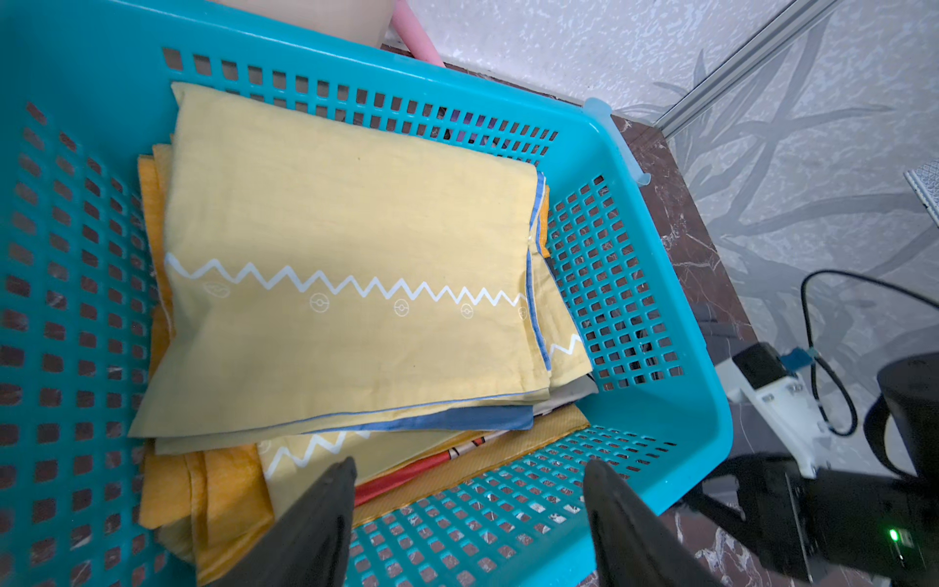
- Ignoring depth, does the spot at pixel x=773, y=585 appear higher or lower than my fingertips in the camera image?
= lower
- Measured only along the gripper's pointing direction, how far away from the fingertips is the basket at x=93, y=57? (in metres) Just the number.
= 0.10
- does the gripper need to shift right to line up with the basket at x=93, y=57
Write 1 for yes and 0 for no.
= 0
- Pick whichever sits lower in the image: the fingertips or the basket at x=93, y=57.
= the fingertips
